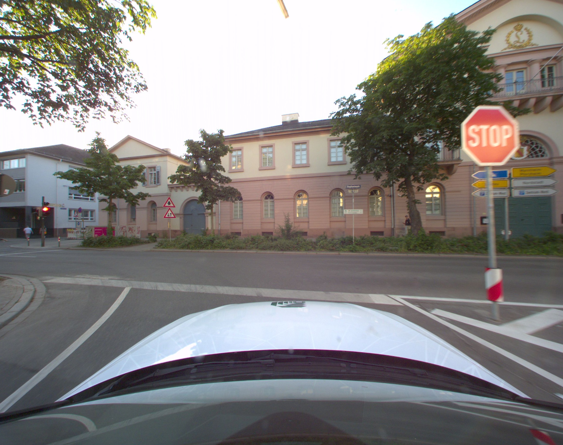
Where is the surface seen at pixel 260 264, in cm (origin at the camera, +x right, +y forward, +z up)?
(-90, 768, -154)

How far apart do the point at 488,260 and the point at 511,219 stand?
11.1 m

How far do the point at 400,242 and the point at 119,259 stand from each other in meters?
13.3

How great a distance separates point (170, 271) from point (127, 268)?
193 centimetres

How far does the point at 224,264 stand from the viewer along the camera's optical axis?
772cm

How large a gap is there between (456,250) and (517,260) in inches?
94.1

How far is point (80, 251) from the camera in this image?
1308 cm

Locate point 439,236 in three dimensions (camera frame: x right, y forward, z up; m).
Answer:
(9.22, 12.56, -0.91)

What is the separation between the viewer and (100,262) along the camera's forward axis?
8.56 meters

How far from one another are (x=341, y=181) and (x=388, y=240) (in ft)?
22.4

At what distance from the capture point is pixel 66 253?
12.2 metres

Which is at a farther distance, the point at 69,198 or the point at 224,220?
the point at 69,198

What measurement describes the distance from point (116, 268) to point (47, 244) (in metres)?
17.3

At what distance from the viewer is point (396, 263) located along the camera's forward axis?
7.59 meters

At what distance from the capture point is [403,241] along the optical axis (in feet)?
36.4

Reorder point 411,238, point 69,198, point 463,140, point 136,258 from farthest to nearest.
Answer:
point 69,198
point 411,238
point 136,258
point 463,140

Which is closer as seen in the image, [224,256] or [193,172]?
[224,256]

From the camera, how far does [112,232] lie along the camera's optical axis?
16.4m

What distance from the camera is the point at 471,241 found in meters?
11.4

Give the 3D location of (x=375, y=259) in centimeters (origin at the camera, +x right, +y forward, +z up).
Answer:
(367, 862, -153)

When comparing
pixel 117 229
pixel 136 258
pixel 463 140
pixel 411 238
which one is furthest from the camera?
pixel 117 229

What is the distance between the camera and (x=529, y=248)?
9731 mm

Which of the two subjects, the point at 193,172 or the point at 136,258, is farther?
the point at 193,172
